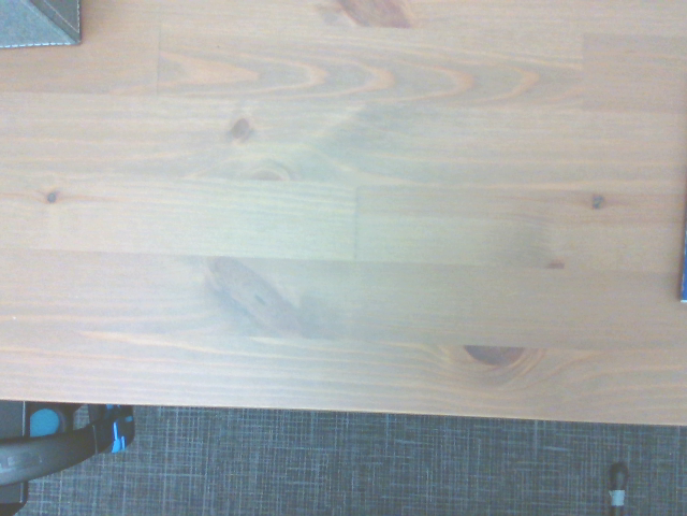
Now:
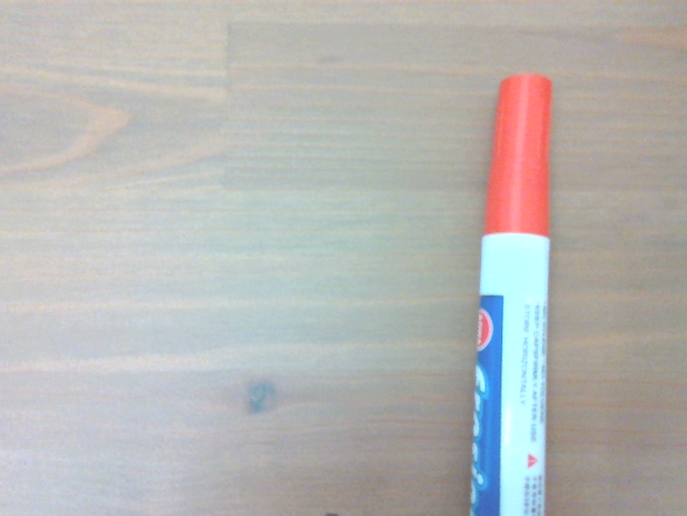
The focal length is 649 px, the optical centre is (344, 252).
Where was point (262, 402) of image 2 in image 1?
[599, 204]
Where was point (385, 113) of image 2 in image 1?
[656, 77]
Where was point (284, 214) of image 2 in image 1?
[609, 122]
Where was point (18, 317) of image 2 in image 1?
[493, 164]
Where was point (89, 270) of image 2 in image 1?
[522, 145]
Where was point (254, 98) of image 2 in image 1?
[596, 69]
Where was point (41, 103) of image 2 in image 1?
[499, 69]
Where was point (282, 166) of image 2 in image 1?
[608, 100]
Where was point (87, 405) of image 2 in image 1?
[524, 202]
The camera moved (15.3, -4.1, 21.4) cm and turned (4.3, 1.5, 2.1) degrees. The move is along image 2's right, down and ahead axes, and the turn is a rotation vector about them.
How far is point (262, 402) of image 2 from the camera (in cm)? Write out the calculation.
Same point in image 1: (599, 204)
Lens distortion: small
Corrected for the turn = (599, 204) rotated by (-4.3, -1.5, -2.1) degrees = (578, 244)
Shift in x = 578 - 262 = 316 px
Pixels from centre = 578 - 344 = 234 px
Depth = (focal length * move right - pixels from centre * move ahead) / shift = (649 * 15.3 - 234 * 21.4) / 316 = (9929.7 - 5007.6) / 316 = 4922.1 / 316 = 15.6 cm
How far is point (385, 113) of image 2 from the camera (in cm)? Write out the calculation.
Same point in image 1: (656, 77)
Lens distortion: small
Corrected for the turn = (656, 77) rotated by (-4.3, -1.5, -2.1) degrees = (625, 119)
Shift in x = 625 - 385 = 240 px
Pixels from centre = 625 - 344 = 281 px
Depth = (focal length * move right - pixels from centre * move ahead) / shift = (649 * 15.3 - 281 * 21.4) / 240 = (9929.7 - 6013.4) / 240 = 3916.3 / 240 = 16.3 cm
